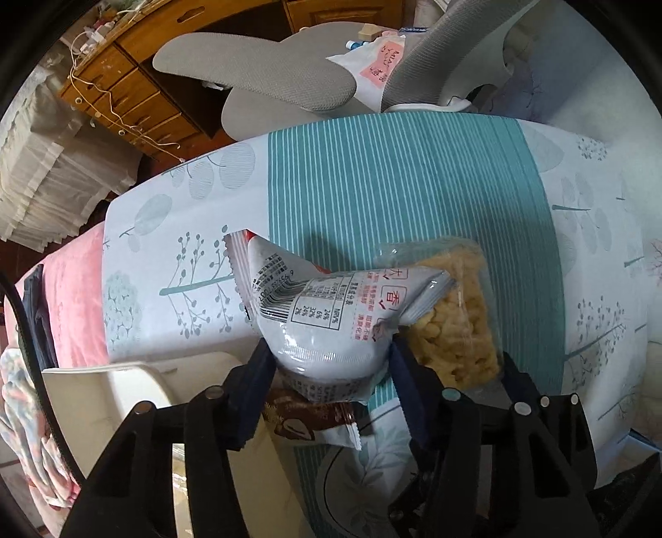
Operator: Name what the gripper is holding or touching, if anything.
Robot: a white, printed plastic packet
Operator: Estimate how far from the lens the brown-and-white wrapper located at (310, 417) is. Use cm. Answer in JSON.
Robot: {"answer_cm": 15.3}
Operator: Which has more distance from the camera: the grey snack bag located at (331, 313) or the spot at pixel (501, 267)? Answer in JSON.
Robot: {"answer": "spot at pixel (501, 267)"}
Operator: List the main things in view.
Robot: packaged snacks, patterned cloth, cream bin or tray, grey chair, wooden desk, pink fabric, black gripper
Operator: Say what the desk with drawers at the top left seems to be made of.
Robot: It seems to be made of brown wood.
